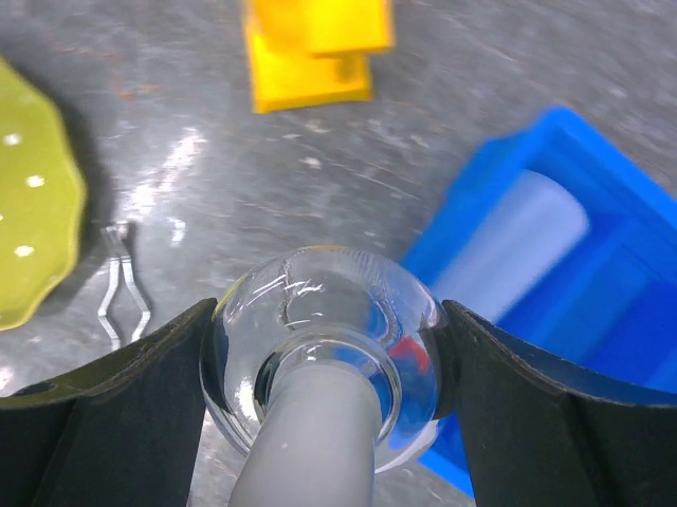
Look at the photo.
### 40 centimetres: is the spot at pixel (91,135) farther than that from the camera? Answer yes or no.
No.

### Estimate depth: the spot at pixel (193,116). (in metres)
Somewhere near 0.280 metres.

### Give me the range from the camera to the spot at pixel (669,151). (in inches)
Roughly 12.0 inches from the viewpoint.

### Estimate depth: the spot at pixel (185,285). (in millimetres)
That's 294 millimetres.

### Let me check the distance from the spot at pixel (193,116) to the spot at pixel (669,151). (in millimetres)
approx 346 millimetres

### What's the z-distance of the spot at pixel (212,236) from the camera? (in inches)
Roughly 11.4 inches from the viewpoint.

